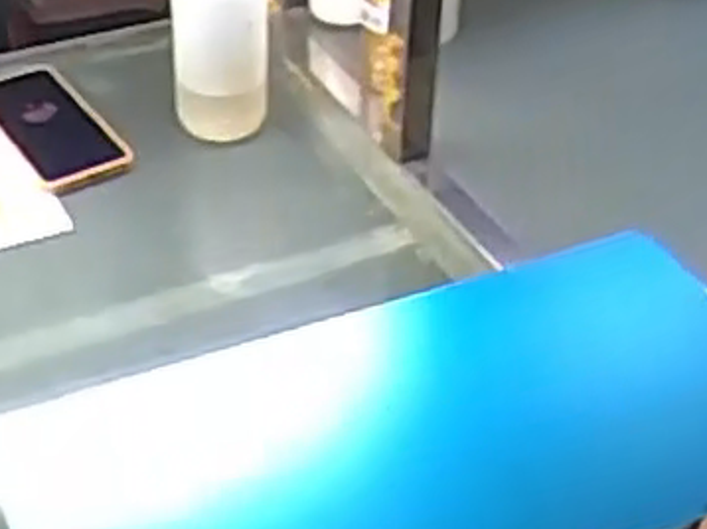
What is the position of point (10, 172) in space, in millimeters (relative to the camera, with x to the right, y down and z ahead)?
(-257, -69, 943)

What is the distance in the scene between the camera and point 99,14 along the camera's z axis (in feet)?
3.868

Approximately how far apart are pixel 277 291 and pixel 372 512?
0.802 feet

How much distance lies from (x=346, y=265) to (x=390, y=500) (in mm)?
229

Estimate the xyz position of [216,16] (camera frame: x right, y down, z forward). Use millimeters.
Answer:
(-108, -195, 996)

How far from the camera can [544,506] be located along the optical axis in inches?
42.46

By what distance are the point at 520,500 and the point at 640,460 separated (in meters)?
0.103

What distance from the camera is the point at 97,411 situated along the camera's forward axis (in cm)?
91.8

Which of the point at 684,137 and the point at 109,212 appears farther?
the point at 684,137

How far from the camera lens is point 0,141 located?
0.979m

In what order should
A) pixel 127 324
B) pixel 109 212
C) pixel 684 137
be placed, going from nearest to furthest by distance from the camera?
pixel 127 324 → pixel 109 212 → pixel 684 137

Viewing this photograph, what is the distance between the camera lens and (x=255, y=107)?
40.50 inches

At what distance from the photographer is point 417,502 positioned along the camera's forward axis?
3.445ft

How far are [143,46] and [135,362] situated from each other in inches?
15.23

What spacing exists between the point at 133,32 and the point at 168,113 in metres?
0.160

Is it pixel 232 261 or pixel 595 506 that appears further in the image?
pixel 595 506

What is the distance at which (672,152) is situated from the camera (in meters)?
1.054

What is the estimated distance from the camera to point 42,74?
1083 millimetres

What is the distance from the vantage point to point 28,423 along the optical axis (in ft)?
2.977

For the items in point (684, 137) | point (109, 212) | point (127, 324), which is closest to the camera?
point (127, 324)

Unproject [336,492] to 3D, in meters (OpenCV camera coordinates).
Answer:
(-0.014, 0.181, 1.028)

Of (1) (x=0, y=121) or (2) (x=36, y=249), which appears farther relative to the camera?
(1) (x=0, y=121)

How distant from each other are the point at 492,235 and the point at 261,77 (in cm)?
22.5
